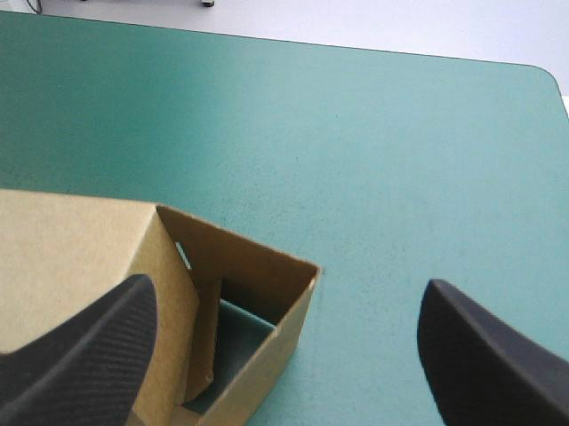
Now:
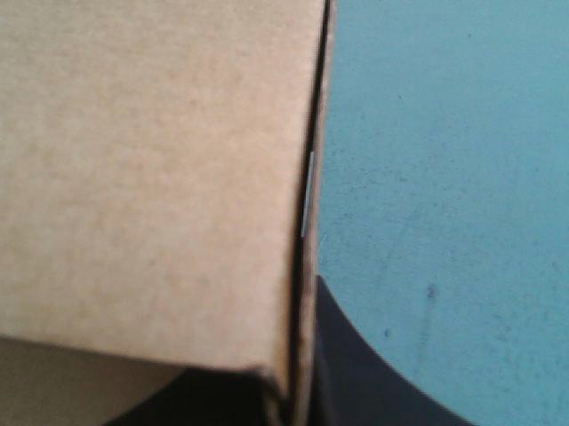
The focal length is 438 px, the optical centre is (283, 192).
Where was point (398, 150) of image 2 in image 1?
[298, 190]
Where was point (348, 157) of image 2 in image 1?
[268, 198]
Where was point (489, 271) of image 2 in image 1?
[356, 254]
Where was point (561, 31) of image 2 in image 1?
[392, 107]
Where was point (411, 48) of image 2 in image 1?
[301, 127]
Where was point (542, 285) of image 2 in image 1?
[387, 258]
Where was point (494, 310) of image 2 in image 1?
[360, 275]
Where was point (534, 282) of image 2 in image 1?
[382, 257]
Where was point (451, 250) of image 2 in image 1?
[333, 245]
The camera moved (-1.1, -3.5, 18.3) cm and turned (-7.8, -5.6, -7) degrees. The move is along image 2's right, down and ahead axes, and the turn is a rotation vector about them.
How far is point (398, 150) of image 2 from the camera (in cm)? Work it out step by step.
Match in image 1: (298, 190)
Lens distortion: small
With the camera's turn undone = (298, 190) rotated by (7.8, 5.6, 7) degrees = (345, 134)
Disparity in x = 345 - 398 = -53 px
Pixels from centre = 345 - 283 = 62 px
Depth = (focal length × move right - pixels from centre × move ahead) / disparity = (438 × (-1.1) - 62 × 18.3) / (-53) = (-481.8 - 1134.6) / (-53) = -1616.4 / (-53) = 30.5 cm
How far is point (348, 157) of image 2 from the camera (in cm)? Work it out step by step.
Match in image 1: (268, 198)
Lens distortion: small
With the camera's turn undone = (268, 198) rotated by (7.8, 5.6, 7) degrees = (314, 139)
Disparity in x = 314 - 348 = -34 px
Pixels from centre = 314 - 283 = 31 px
Depth = (focal length × move right - pixels from centre × move ahead) / disparity = (438 × (-1.1) - 31 × 18.3) / (-34) = (-481.8 - 567.3) / (-34) = -1049.1 / (-34) = 30.9 cm
